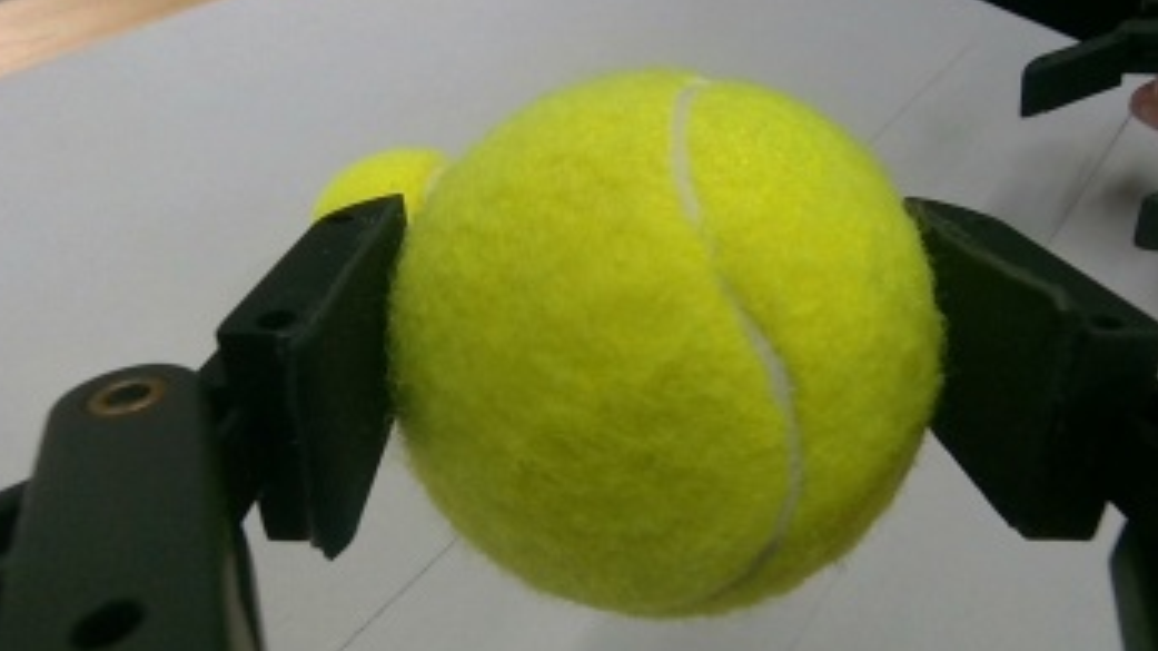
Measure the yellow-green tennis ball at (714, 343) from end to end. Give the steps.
True size ≈ 6.8 cm
Edges: (392, 343), (939, 343)
Size in the image = 939 - 392 = 547 px
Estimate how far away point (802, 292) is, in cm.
7.5
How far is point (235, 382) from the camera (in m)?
0.076
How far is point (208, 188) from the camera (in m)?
0.285
